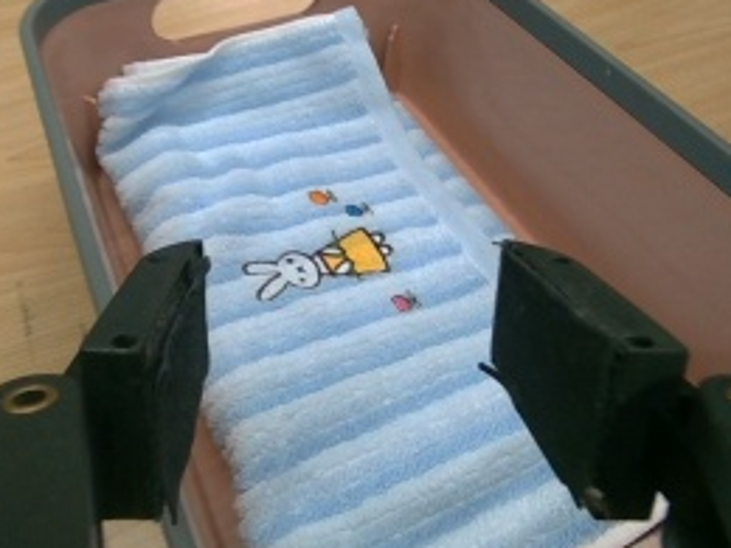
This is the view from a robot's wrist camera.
distance to the towel near (x=282, y=155) minus distance to point (x=113, y=501) = 0.200 m
nearest to cam (point (x=262, y=290)|point (x=274, y=507)) = point (x=274, y=507)
the towel near (x=282, y=155) ↔ point (x=347, y=436) distance = 0.132 m
sensor-to-point (x=639, y=9) distance = 0.432 m
Euclidean point (x=113, y=501)–point (x=274, y=507) = 0.117 m
point (x=580, y=43) depth value = 0.236 m
distance to point (x=417, y=23) minus distance to point (x=347, y=436) = 0.107 m
